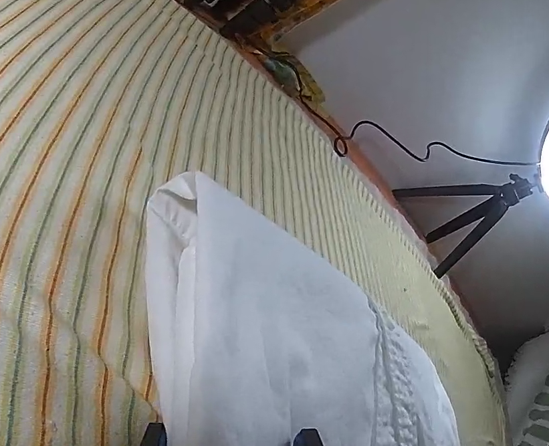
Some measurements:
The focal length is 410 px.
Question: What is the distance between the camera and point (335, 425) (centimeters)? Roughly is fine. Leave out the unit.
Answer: 14

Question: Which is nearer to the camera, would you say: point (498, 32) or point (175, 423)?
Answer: point (175, 423)

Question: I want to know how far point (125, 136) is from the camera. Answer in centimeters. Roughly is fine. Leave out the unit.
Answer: 17

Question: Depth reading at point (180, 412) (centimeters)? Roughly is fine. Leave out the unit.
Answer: 10

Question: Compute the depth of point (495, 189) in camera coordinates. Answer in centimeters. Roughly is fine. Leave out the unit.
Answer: 53

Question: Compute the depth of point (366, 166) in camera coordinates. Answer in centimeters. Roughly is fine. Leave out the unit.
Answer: 51

